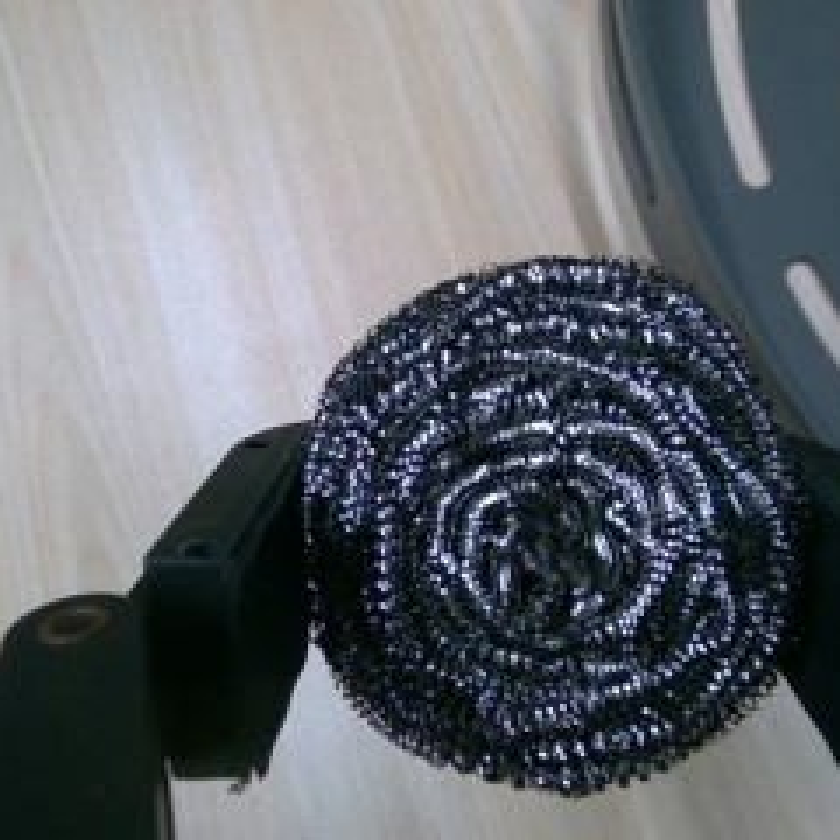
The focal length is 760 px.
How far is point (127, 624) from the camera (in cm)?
6.4
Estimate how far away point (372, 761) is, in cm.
18.9
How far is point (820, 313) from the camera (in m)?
0.184
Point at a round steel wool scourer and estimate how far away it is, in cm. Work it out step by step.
Position in the image: (554, 491)
Edges: (553, 260), (553, 789)
Span in the image = 789 - 260 = 529 px
Actual span ~ 4.7 cm
Distance from the camera = focal length * actual span / span in the image = 760 * 4.7 / 529 = 6.8 cm
